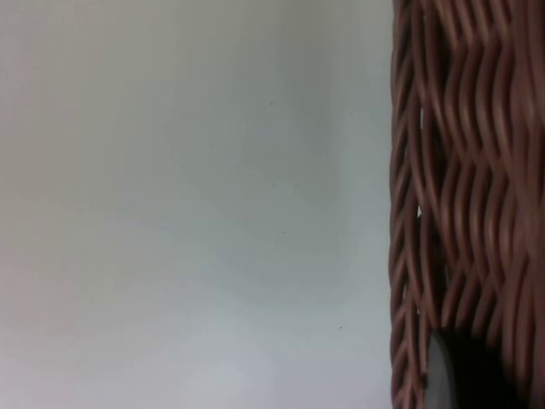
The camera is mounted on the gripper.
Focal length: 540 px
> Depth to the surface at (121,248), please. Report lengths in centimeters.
about 30.7 centimeters
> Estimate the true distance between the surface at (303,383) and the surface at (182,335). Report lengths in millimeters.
about 95 millimeters
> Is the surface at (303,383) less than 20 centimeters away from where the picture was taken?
no
